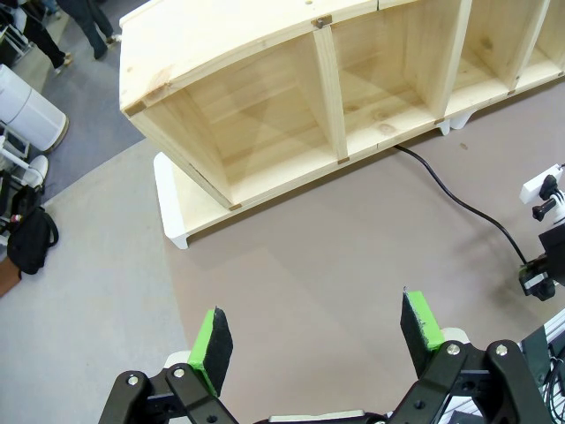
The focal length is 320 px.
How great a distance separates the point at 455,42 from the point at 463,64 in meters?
0.236

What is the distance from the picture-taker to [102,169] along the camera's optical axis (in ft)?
6.210

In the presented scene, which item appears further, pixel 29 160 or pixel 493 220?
pixel 29 160

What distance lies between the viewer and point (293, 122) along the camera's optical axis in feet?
1.792

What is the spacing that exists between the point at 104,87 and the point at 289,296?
2.577m

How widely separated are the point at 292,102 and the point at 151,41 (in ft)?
1.035

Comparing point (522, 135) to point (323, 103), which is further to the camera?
point (522, 135)

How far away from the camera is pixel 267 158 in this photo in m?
0.529

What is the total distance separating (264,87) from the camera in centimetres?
54.6

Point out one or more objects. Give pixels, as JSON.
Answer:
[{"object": "wooden shelf", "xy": [266, 52]}]

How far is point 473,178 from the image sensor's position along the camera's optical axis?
50.2 centimetres

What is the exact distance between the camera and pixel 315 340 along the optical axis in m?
0.481

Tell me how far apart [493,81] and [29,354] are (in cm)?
272.2

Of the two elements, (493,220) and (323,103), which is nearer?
(323,103)

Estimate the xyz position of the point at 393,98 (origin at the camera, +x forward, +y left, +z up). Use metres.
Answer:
(0.514, -0.195, 0.207)

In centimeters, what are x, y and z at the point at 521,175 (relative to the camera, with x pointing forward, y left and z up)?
(47.8, -44.8, 7.7)

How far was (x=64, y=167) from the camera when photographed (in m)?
2.035

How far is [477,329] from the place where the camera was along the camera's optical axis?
421 millimetres
